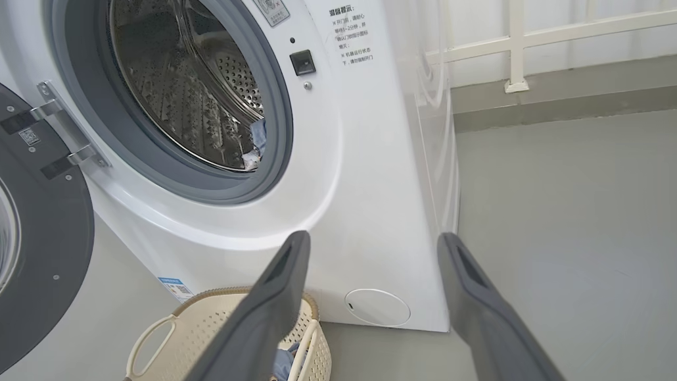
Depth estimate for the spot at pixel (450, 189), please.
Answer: Depth: 22.6 inches.
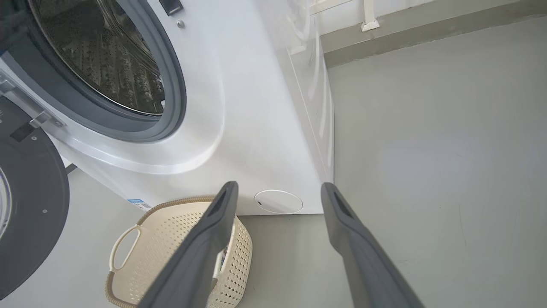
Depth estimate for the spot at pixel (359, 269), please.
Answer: Depth: 2.4 inches.
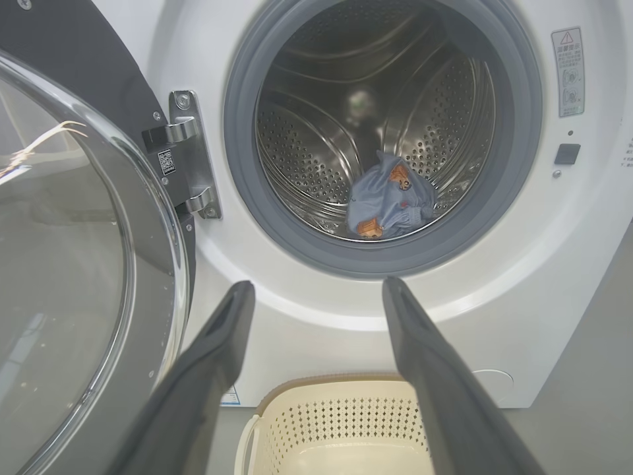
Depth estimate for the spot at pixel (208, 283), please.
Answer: Depth: 17.1 inches.
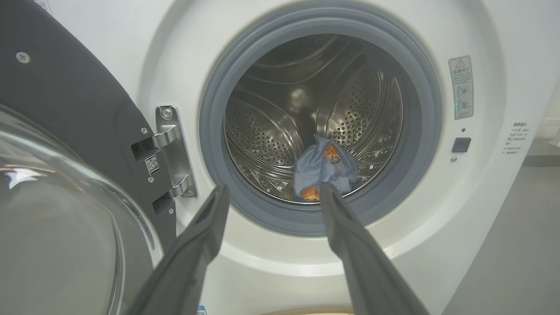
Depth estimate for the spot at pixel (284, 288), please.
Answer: Depth: 16.8 inches.
